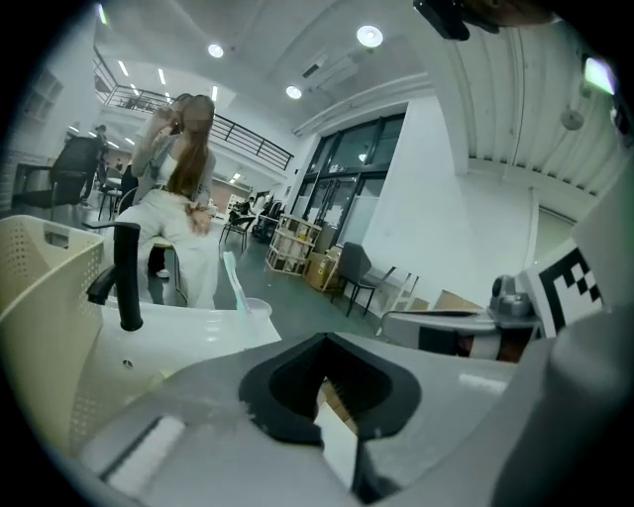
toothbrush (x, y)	x=238, y=296
